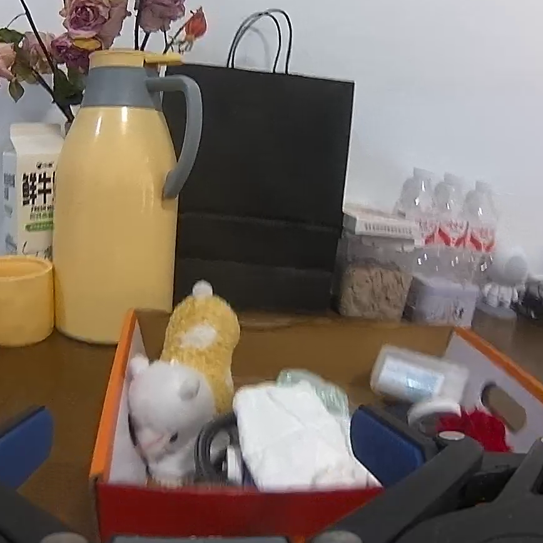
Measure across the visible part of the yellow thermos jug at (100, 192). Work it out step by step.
Real span ≈ 13.0 cm
Edges: (55, 185), (176, 205)
Apparent span = √((176 − 55)² + (205 − 185)²) = 123 px
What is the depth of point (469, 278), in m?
0.691
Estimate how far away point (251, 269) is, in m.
0.625
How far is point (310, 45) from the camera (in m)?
0.638
